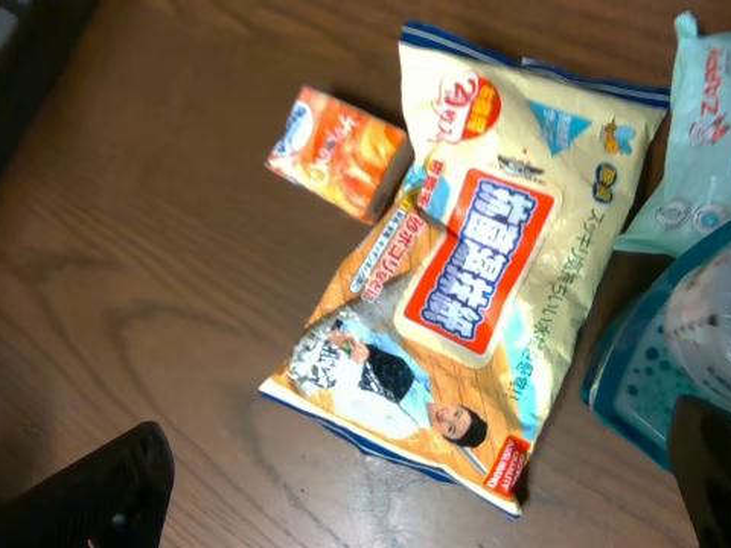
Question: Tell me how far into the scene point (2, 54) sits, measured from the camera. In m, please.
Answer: About 0.36 meters

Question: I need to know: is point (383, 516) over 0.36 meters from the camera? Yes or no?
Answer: No

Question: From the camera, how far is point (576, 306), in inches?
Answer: About 9 inches

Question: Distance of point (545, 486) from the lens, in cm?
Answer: About 23 centimeters

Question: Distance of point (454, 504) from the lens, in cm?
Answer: About 25 centimeters

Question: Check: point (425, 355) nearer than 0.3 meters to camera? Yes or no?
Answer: Yes

